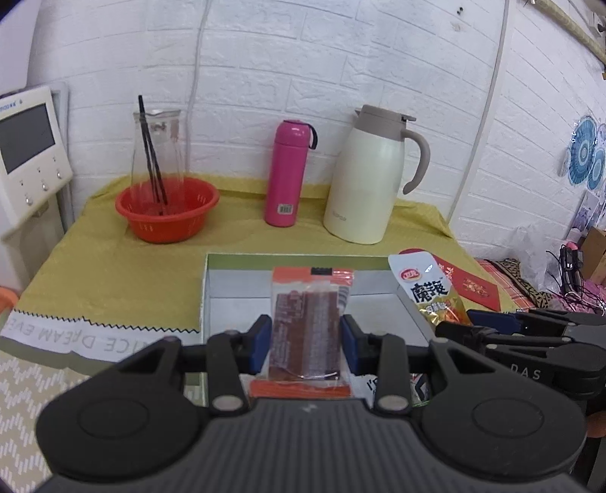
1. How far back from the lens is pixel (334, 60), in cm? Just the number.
46
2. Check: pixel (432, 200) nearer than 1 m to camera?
yes
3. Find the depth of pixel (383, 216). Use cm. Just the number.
54
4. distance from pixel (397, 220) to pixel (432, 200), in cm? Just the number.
13
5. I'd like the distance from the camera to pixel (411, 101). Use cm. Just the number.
53
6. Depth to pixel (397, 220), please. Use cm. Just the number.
66
